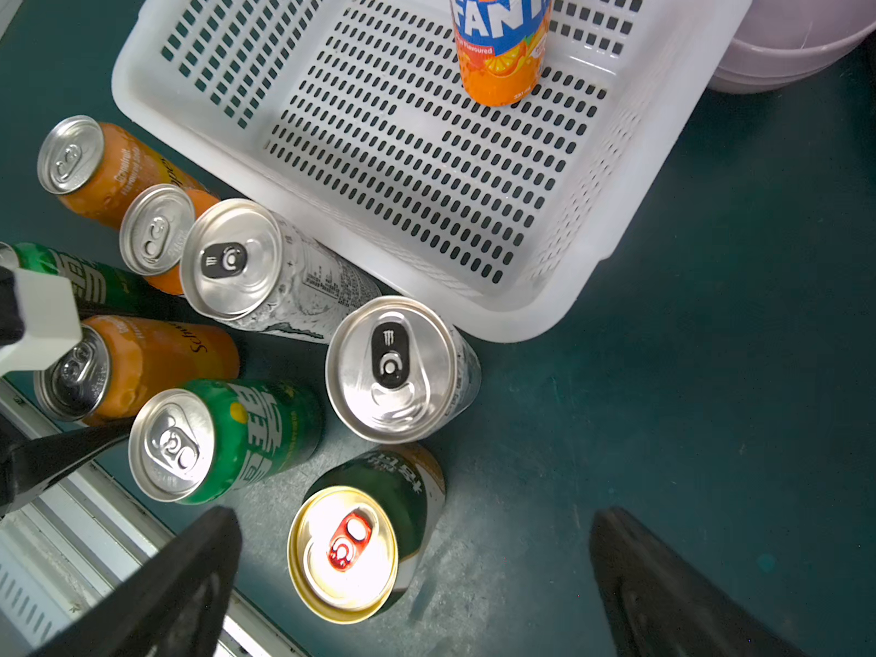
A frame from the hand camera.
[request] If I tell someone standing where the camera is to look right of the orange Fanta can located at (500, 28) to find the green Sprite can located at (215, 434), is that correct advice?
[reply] No.
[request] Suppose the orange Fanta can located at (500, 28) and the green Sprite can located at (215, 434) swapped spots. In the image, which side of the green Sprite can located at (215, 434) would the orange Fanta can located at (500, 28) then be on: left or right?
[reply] Left.
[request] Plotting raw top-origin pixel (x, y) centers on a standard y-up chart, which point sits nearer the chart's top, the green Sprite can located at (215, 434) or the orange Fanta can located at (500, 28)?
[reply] The green Sprite can.
